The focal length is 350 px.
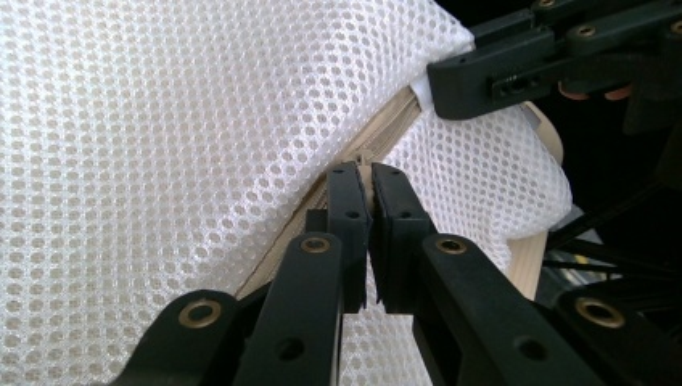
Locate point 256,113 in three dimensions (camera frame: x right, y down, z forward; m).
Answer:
(-0.028, -0.026, 0.115)

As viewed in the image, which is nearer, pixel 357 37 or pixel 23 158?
pixel 23 158

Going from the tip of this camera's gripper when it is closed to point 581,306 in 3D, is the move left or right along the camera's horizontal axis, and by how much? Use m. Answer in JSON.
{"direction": "right", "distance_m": 0.030}

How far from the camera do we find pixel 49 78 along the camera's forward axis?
0.104m

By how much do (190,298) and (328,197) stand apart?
0.130 ft

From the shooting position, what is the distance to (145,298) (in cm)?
9.4

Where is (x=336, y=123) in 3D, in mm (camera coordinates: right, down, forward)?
(-1, -23, 116)

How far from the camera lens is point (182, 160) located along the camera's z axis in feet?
0.360

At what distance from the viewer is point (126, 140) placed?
10.8 cm

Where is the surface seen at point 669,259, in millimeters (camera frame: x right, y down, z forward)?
(955, 193, 1007)

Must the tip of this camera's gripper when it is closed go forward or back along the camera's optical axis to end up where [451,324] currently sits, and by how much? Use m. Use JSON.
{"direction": "back", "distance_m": 0.054}

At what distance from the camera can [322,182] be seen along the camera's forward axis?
10.9 cm

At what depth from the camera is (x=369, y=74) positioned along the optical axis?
0.123 metres

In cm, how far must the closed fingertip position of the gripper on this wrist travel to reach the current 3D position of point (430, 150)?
4.8

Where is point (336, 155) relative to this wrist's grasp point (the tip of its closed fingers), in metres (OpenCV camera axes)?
(-0.011, -0.014, 0.001)

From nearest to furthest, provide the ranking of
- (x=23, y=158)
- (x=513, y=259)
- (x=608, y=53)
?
(x=23, y=158), (x=608, y=53), (x=513, y=259)

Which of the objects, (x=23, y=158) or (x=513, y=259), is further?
(x=513, y=259)

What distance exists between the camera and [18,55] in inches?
4.01

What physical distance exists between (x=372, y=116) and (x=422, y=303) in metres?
0.071

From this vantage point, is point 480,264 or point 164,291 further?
point 164,291

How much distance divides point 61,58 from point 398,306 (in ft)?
0.405

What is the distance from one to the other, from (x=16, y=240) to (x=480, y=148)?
0.160 m

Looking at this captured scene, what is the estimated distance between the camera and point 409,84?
0.139 m

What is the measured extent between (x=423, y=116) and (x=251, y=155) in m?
0.073

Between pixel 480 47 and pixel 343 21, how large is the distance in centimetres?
5.5

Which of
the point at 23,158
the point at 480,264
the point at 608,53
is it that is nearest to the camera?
the point at 480,264

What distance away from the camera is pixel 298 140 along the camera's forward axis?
0.112 meters
